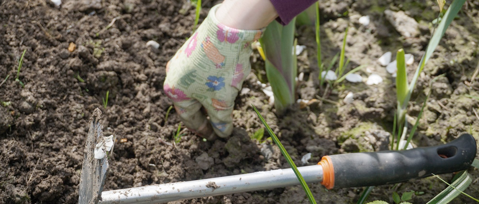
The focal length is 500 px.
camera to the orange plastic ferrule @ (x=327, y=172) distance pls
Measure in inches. 20.0
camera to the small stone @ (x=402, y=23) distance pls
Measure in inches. 27.3
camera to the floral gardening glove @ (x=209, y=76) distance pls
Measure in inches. 21.2
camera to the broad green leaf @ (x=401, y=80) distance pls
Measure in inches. 22.5
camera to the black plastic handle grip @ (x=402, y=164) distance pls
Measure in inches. 20.4
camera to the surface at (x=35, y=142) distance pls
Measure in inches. 21.6
